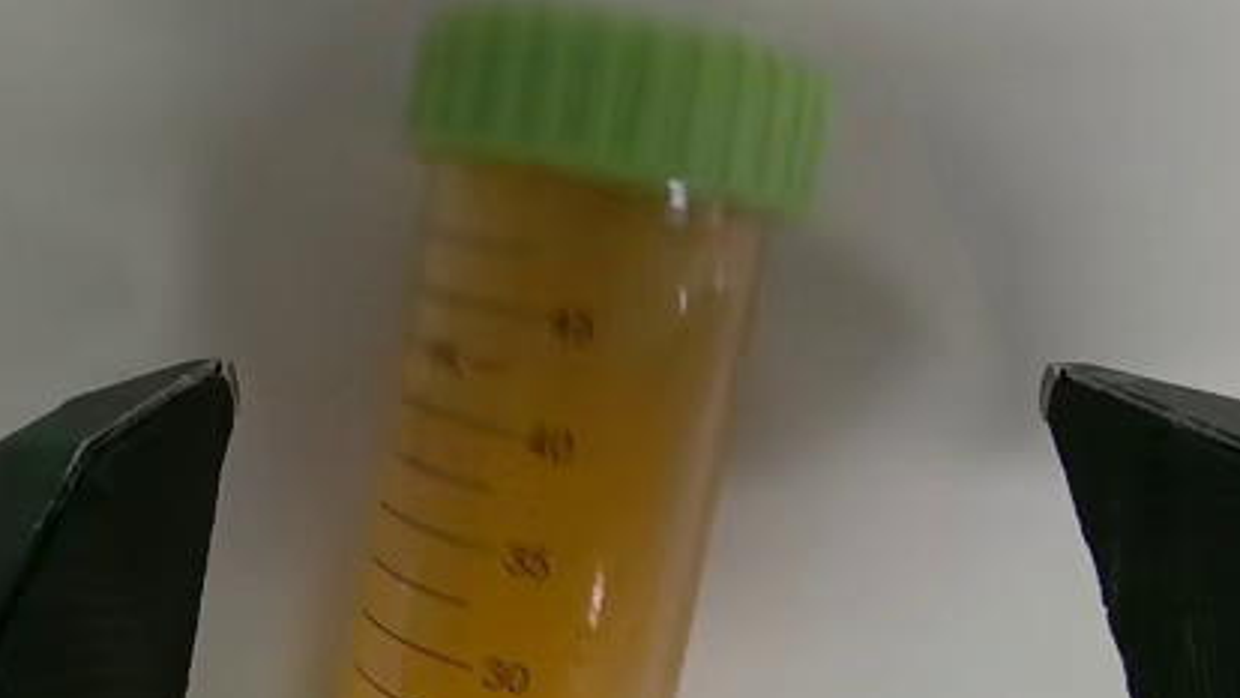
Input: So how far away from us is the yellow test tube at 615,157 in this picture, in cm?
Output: Looks like 9.5 cm.
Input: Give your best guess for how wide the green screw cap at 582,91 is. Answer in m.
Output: I'd estimate 0.013 m.
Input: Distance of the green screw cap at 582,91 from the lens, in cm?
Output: Around 9.5 cm.
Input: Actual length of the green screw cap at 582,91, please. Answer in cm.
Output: Somewhere around 3.5 cm.
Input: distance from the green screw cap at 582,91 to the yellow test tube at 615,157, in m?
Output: The distance is about 0.006 m.
